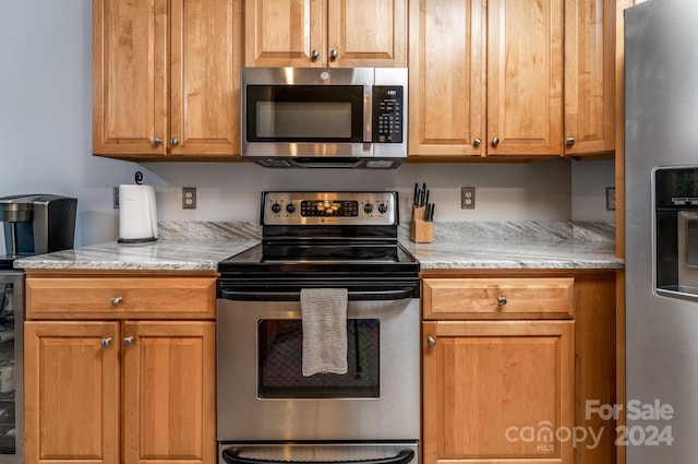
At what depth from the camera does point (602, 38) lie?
1.61 meters

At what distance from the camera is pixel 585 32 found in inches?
66.2

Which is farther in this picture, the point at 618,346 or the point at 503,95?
the point at 503,95

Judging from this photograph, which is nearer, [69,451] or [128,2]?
[69,451]

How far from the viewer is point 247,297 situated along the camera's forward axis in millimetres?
1430

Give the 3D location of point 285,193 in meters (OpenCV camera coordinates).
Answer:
(-0.31, -0.19, 2.05)

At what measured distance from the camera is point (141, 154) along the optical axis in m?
1.82

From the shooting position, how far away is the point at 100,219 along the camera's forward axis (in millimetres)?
2166

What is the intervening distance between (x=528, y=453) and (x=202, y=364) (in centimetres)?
121

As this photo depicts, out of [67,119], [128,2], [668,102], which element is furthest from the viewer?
[67,119]

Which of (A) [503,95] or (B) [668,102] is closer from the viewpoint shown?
(B) [668,102]

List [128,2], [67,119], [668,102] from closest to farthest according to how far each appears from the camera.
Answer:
[668,102] < [128,2] < [67,119]

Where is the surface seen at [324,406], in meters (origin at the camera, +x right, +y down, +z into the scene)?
(-0.09, 0.61, 1.46)

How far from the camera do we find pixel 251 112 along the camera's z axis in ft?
5.65

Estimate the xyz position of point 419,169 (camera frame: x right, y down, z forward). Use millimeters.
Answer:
(365, -323, 2158)

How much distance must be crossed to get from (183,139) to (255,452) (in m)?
1.29

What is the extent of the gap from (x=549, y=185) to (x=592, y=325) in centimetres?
91

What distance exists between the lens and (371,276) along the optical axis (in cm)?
145

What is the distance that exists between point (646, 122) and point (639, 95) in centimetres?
10

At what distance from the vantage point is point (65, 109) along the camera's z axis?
6.96 feet

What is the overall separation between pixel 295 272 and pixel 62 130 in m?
1.59

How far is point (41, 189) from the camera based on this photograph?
2.14 metres

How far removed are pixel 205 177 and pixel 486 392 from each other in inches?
64.7
